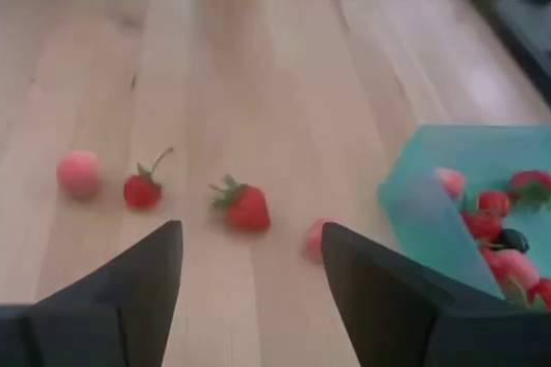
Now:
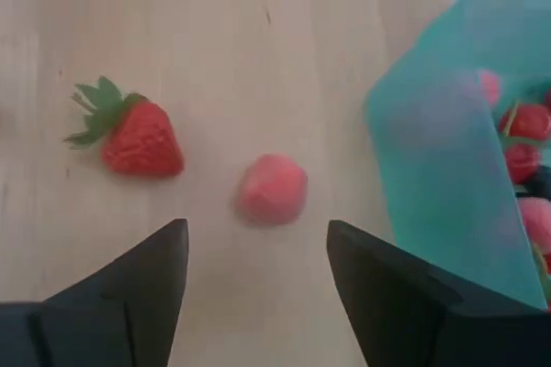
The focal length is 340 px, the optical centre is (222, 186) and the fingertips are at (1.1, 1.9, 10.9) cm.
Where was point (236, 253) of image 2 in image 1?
[302, 281]
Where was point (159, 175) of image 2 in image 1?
[259, 228]
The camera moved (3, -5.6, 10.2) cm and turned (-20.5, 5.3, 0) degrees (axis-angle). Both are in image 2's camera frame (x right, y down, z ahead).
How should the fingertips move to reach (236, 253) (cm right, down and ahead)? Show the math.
Match in image 1: (302, 281)
Lens distortion: small
Without the rotation = (302, 281) rotated by (20.5, -5.3, 0) degrees = (267, 156)
Parallax in y = 156 - 253 = -97 px
Pixels from centre = 156 - 186 = -30 px
Depth = (focal length · move down - pixels from centre · move ahead) / parallax = (340 · (-5.6) - (-30) · 10.2) / (-97) = (-1904 - (-306)) / (-97) = -1598 / (-97) = 16.5 cm
Right of the camera = (x - centre x) · depth / focal length = (236 - 222) · 16.5 / 340 = 0.7 cm
Down from the camera = (y - centre y) · depth / focal length = (253 - 186) · 16.5 / 340 = 3.3 cm
From the fingertips = (right, down, depth) - fingertips = (0.7, 3.3, 16.5) - (1.1, 1.9, 10.9) = (-0.4, 1.4, 5.6) cm
Between the fingers? no
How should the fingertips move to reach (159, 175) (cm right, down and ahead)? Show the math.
Match in image 1: (259, 228)
Lens distortion: small
Without the rotation = (259, 228) rotated by (20.5, -5.3, 0) degrees = (227, 105)
Parallax in y = 105 - 175 = -70 px
Pixels from centre = 105 - 186 = -81 px
Depth = (focal length · move down - pixels from centre · move ahead) / parallax = (340 · (-5.6) - (-81) · 10.2) / (-70) = (-1904 - (-826.2)) / (-70) = -1077.8 / (-70) = 15.4 cm
Right of the camera = (x - centre x) · depth / focal length = (159 - 222) · 15.4 / 340 = -2.9 cm
Down from the camera = (y - centre y) · depth / focal length = (175 - 186) · 15.4 / 340 = -0.5 cm
From the fingertips = (right, down, depth) - fingertips = (-2.9, -0.5, 15.4) - (1.1, 1.9, 10.9) = (-4.0, -2.4, 4.5) cm
Between the fingers? no
